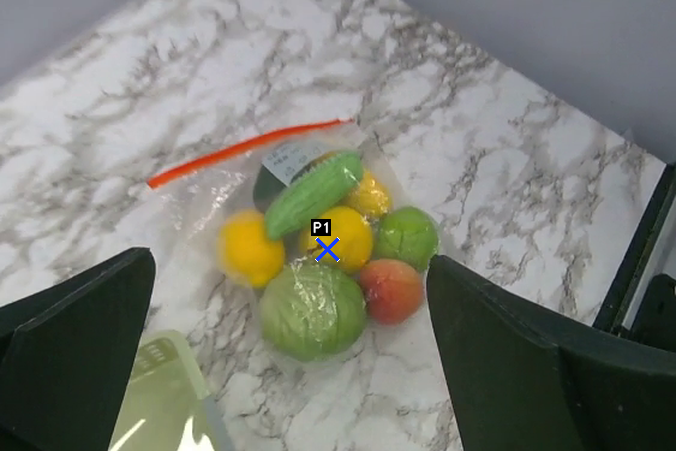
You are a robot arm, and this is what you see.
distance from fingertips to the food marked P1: 11.3 in.
